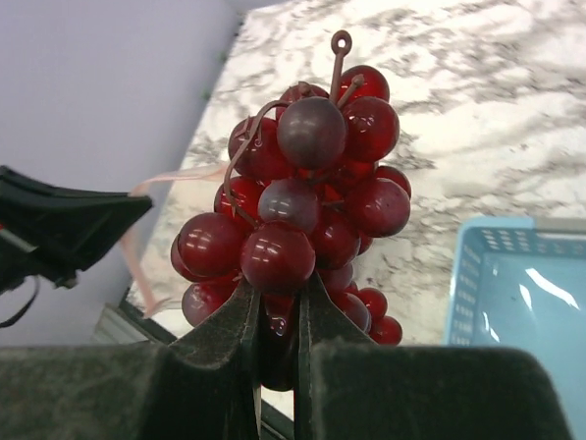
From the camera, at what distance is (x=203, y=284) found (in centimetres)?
13.9

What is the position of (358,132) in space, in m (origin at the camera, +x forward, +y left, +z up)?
(0.131, -0.023, 0.030)

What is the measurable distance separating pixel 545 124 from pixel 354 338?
47.3 centimetres

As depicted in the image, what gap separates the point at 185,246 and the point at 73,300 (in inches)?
31.09

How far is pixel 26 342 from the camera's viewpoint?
0.740 metres

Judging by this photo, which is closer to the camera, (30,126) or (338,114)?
(338,114)

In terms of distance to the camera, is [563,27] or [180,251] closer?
[180,251]

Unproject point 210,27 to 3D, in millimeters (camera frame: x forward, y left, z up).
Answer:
(897, 191, 447)

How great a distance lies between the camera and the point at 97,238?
1.152 ft

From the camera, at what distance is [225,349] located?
7.3cm

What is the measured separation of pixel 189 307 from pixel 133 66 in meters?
0.793

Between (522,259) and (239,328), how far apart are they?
409 mm

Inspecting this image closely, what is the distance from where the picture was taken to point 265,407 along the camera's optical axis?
0.326ft

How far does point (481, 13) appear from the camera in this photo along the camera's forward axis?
0.531 m

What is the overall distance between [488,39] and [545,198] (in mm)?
244

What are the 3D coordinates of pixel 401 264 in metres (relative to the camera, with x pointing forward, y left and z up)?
(0.484, -0.139, -0.057)

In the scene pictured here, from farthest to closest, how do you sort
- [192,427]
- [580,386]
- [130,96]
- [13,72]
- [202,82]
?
[202,82]
[130,96]
[13,72]
[580,386]
[192,427]

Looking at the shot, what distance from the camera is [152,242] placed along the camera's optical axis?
823mm

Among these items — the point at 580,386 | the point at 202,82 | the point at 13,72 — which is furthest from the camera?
the point at 202,82

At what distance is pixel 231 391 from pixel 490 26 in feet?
2.006

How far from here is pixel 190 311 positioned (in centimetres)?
13.5

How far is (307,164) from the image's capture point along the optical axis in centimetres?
12.0

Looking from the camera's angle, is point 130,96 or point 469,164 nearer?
point 469,164
